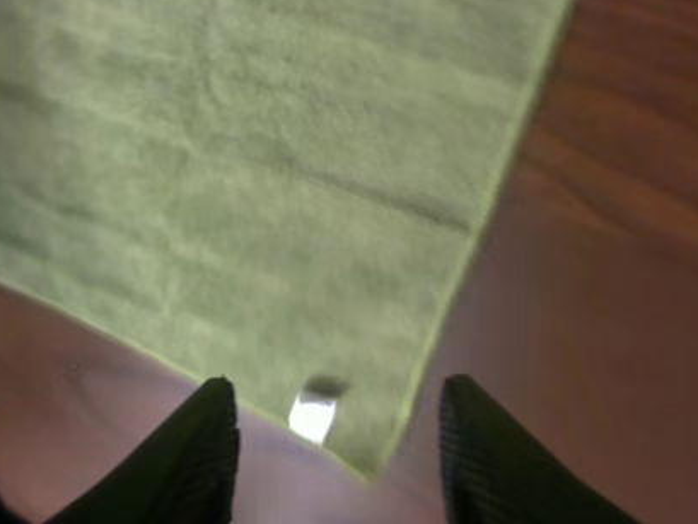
[INFO] sideways alignment to the cloth at (251, 77): 1.6 inches to the left.
[INFO] fingertips to the cloth at (251, 77) along approach axis: 7.8 inches.
[INFO] the cloth at (251, 77) vertical offset from gripper line, gripper frame: 0.8 inches up.
